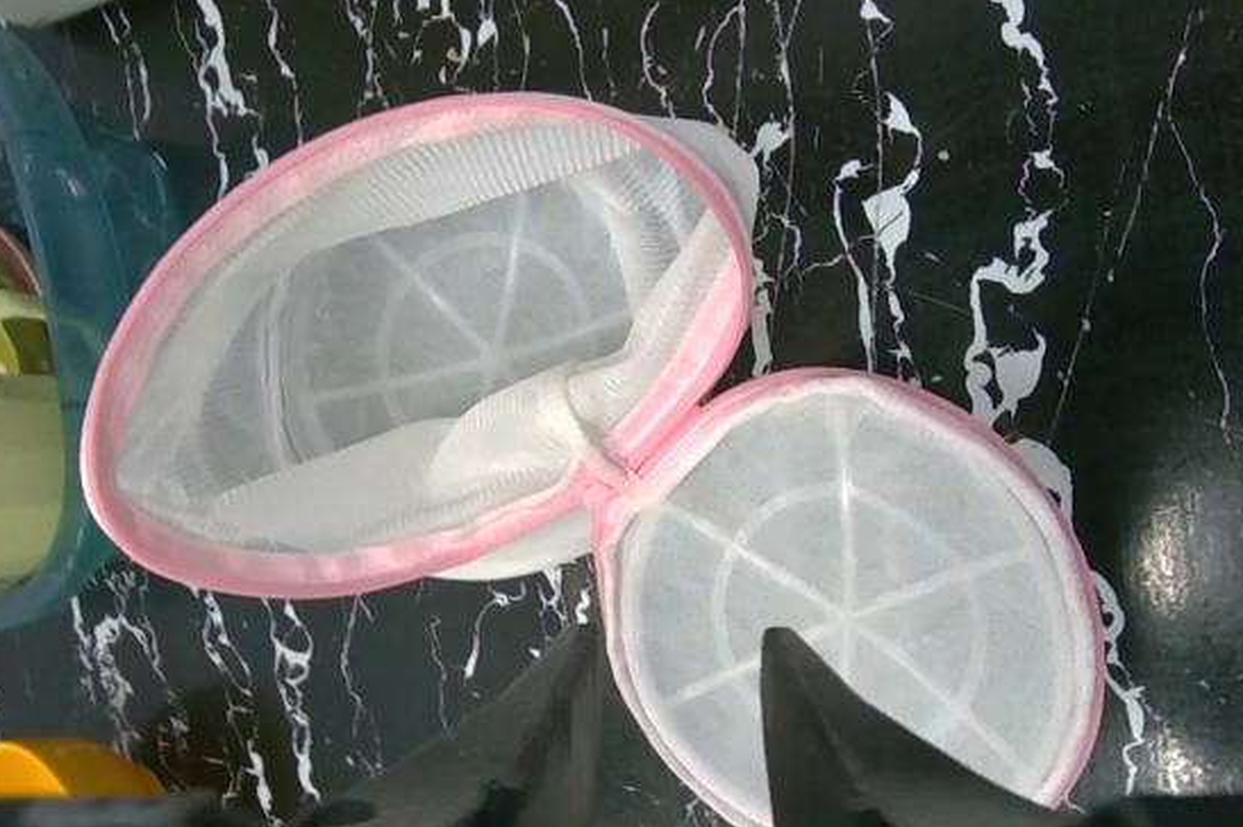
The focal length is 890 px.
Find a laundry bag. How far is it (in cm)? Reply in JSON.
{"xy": [432, 353], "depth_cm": 34.5}
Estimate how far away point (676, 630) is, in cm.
30.5
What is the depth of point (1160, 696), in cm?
25.5
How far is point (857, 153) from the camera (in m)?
0.276
